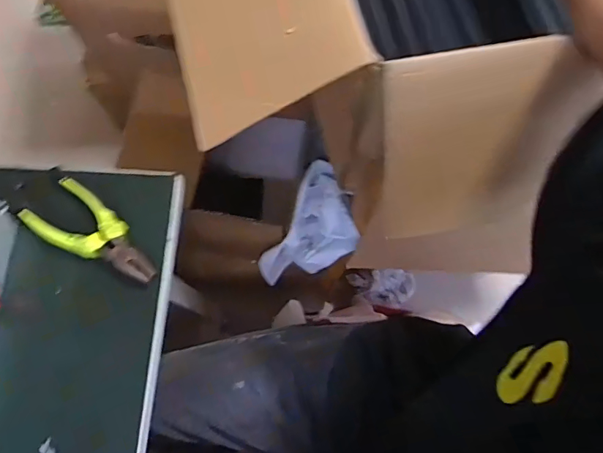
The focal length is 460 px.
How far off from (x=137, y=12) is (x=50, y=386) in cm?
66.5

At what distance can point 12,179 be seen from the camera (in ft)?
1.589

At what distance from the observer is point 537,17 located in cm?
48.1

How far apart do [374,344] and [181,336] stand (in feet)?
2.067

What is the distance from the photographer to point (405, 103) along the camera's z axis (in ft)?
1.334

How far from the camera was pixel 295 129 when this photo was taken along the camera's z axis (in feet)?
2.808

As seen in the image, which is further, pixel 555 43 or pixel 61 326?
pixel 61 326

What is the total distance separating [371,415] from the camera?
0.478 meters

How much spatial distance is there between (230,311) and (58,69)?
1.107 meters

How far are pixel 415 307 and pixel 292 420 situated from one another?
0.635 m

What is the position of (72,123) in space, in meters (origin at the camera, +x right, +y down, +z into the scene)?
(-0.753, -0.339, 1.522)

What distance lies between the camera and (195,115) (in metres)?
0.462

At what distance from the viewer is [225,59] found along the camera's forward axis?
1.483 feet

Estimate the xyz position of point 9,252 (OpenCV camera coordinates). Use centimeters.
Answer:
(-28.6, 2.6, 45.4)

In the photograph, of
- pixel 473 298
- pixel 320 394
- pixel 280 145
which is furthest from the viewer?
pixel 473 298

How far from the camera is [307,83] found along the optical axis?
41.0cm

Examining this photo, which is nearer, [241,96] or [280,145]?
[241,96]

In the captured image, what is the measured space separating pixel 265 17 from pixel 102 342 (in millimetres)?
349

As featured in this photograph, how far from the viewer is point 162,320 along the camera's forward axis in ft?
1.467

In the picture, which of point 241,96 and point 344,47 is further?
point 241,96

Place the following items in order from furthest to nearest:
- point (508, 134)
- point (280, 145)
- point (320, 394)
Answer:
1. point (280, 145)
2. point (320, 394)
3. point (508, 134)

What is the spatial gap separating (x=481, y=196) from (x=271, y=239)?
36.6 cm

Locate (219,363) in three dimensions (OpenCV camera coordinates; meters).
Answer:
(-0.108, 0.179, 0.597)
